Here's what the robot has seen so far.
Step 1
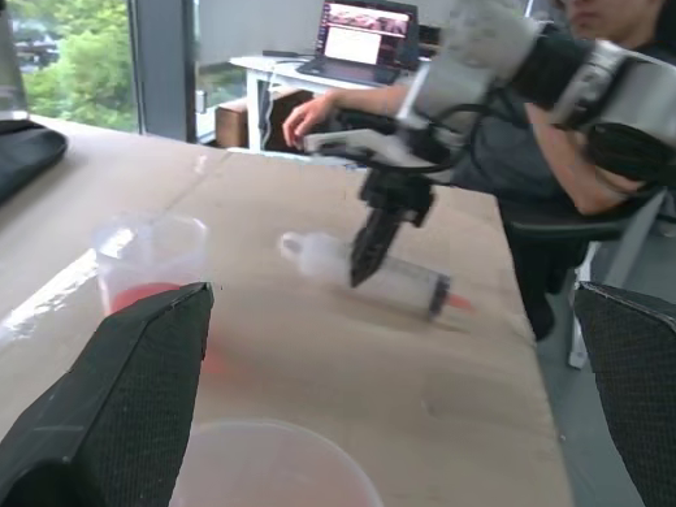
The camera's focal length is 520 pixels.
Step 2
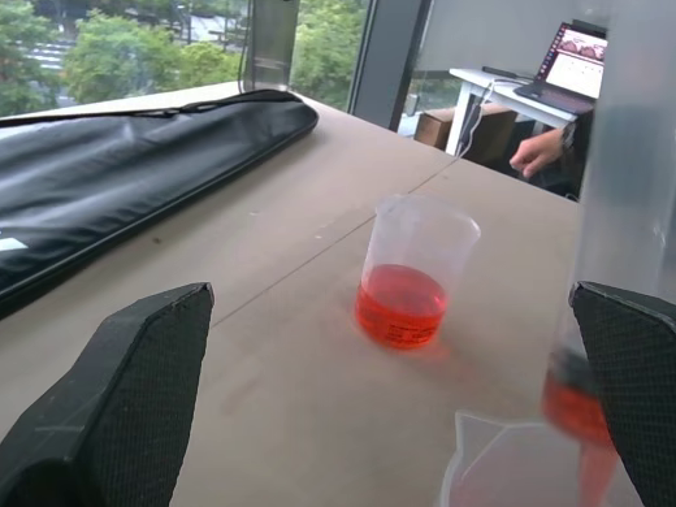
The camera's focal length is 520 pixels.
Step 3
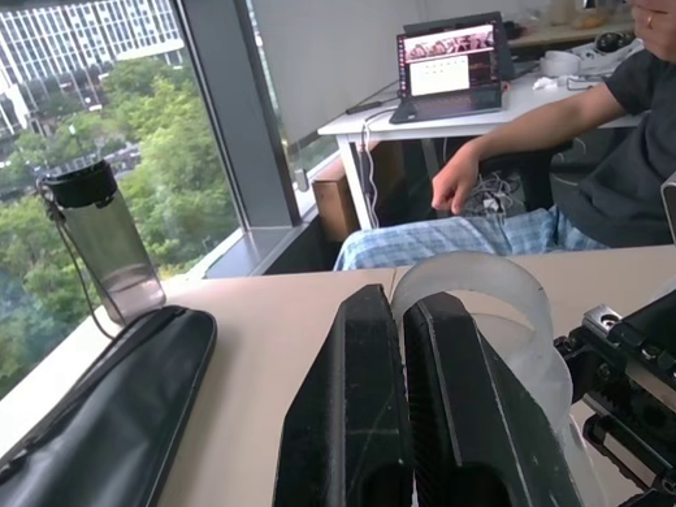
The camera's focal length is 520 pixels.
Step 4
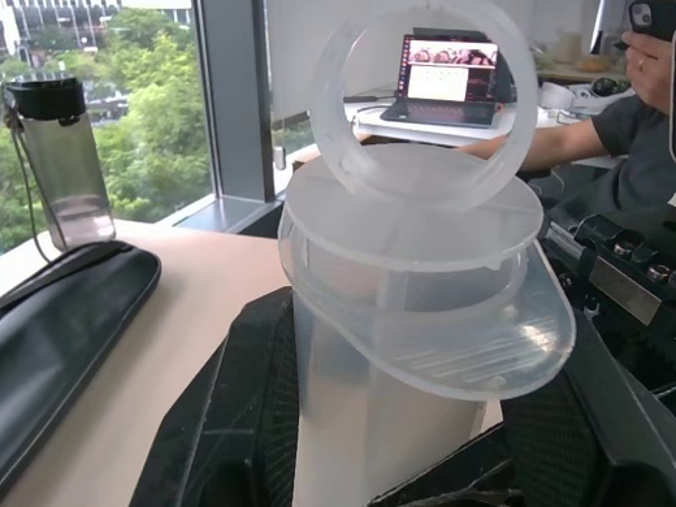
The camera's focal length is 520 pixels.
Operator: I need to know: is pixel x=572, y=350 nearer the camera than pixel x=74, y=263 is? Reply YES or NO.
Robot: YES
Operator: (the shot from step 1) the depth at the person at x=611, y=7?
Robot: 86.9 cm
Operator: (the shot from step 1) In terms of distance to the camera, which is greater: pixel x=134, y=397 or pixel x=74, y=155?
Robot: pixel x=74, y=155
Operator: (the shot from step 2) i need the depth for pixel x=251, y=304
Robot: 37.0 cm
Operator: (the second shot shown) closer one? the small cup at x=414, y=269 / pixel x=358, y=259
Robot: the small cup at x=414, y=269
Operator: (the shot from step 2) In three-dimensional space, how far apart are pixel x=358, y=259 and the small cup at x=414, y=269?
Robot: 9.6 cm
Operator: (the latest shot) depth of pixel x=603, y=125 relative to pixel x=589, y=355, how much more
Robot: 90.6 cm
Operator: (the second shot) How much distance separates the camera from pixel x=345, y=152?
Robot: 66.4 cm
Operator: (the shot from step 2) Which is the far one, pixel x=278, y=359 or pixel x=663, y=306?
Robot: pixel x=278, y=359
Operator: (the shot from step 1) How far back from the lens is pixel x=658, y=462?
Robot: 7.2 cm
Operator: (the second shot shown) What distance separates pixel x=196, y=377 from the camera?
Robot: 9.2 cm
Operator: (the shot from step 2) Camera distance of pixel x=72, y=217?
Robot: 37.1 cm
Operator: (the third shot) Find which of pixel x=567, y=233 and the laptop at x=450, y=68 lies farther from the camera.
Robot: the laptop at x=450, y=68
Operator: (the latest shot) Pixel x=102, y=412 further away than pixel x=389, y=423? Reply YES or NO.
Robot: YES
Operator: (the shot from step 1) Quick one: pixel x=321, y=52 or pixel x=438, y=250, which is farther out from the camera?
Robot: pixel x=321, y=52
